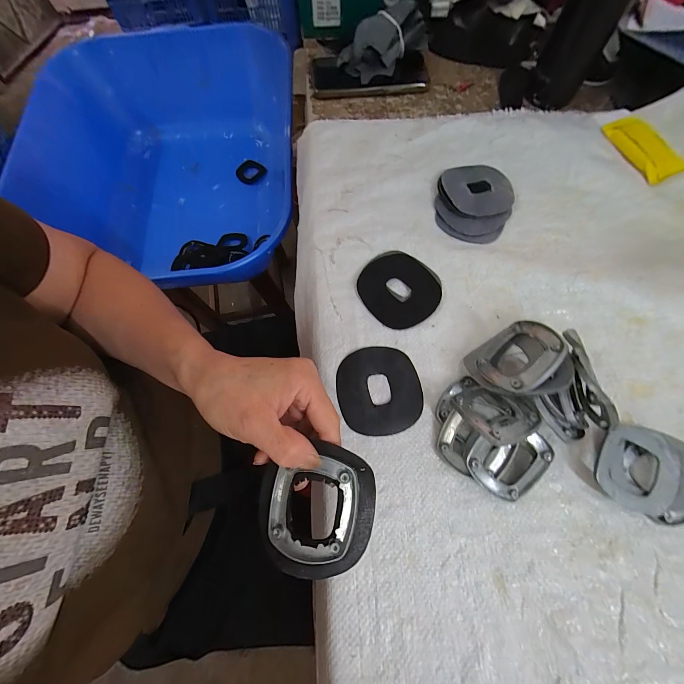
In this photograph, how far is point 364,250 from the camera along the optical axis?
13.03 inches

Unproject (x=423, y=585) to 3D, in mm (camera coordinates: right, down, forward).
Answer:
(63, 187, 228)

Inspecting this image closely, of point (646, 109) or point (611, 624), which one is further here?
point (646, 109)

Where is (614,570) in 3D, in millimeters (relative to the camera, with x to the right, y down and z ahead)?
(211, 177, 230)

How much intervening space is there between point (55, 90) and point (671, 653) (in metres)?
1.166

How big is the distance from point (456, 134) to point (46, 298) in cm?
47.4

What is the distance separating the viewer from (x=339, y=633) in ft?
0.720

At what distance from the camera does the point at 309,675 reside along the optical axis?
0.754 metres

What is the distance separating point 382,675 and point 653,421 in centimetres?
30.9

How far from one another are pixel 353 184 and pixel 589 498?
39.1cm

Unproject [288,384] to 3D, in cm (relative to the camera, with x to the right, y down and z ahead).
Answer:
(-3.4, 2.7, 19.0)

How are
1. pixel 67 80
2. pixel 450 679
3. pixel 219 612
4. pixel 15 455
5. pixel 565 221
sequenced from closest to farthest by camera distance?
pixel 15 455 → pixel 450 679 → pixel 219 612 → pixel 565 221 → pixel 67 80

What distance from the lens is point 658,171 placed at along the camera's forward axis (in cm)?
35.7

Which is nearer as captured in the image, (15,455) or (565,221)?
(15,455)

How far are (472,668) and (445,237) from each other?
372 millimetres

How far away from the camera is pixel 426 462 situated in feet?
0.847

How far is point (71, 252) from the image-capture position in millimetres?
242

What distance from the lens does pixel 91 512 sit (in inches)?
8.24

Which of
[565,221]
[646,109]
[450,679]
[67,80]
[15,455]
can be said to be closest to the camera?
[15,455]

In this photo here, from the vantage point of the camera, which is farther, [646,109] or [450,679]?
[646,109]

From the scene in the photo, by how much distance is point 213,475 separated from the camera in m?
0.328

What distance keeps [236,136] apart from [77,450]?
82.1cm

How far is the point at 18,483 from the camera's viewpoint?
15.3 centimetres
